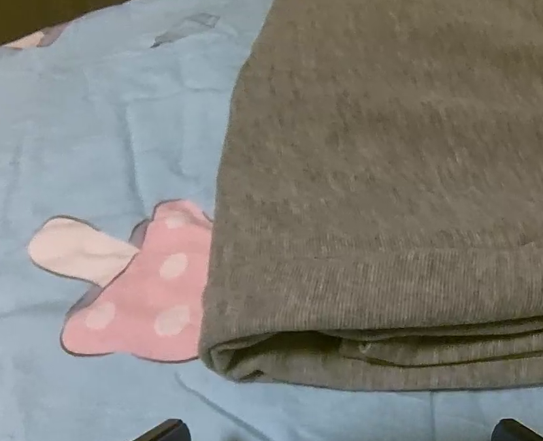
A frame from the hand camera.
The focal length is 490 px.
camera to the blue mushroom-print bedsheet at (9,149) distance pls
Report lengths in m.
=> Around 0.376 m.
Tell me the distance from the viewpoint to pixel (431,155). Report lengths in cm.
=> Around 22.4 cm.
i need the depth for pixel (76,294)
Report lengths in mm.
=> Around 260 mm.
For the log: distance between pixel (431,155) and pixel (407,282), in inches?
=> Around 3.3 in.
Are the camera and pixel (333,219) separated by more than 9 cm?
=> Yes.
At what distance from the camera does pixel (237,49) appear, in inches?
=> Around 15.4 in.
